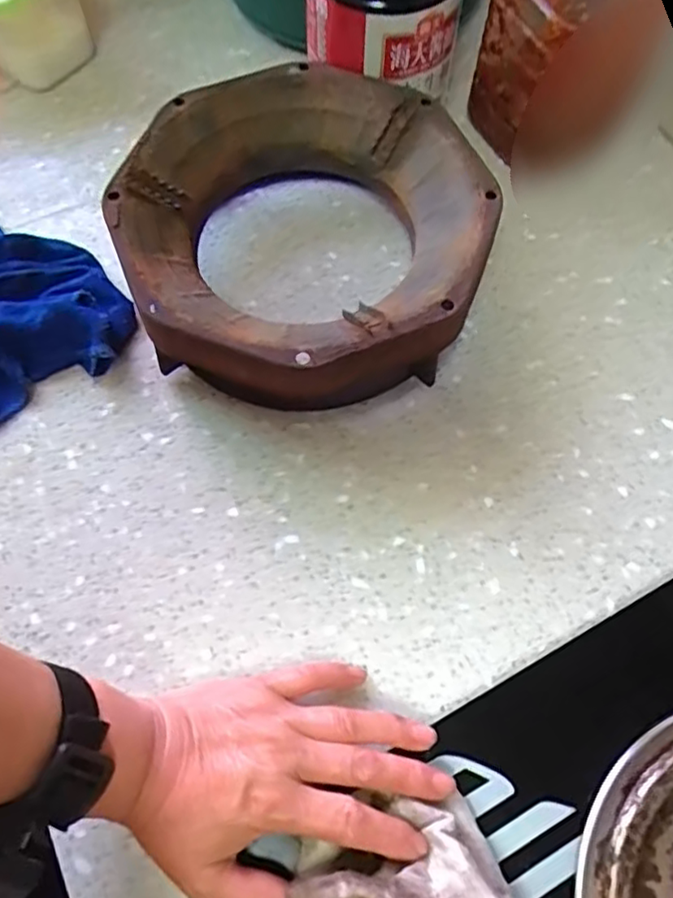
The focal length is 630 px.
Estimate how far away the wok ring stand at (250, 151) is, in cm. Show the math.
Opposite edges: (102, 213), (502, 213)
Physical size ≈ 27.2 cm
Size in pixels = 502 - 102 = 400 px
Distance = focal length * physical size / size in pixels = 630 * 27.2 / 400 = 42.8 cm
